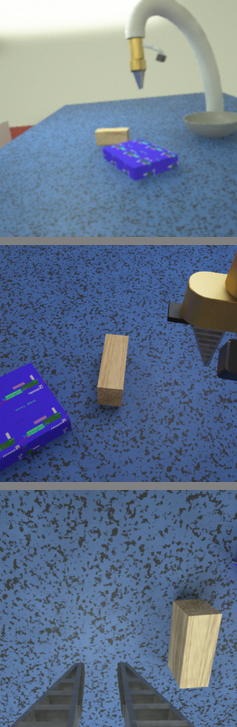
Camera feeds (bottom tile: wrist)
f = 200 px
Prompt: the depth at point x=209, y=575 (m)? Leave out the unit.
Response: 0.272

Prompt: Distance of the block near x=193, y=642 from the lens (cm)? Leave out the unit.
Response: 25.2

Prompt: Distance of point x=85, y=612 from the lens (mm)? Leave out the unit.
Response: 272

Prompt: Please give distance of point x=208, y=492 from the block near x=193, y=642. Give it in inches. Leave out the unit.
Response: 6.7

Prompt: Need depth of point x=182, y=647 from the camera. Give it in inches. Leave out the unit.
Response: 10.3

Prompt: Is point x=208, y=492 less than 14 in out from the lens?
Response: yes

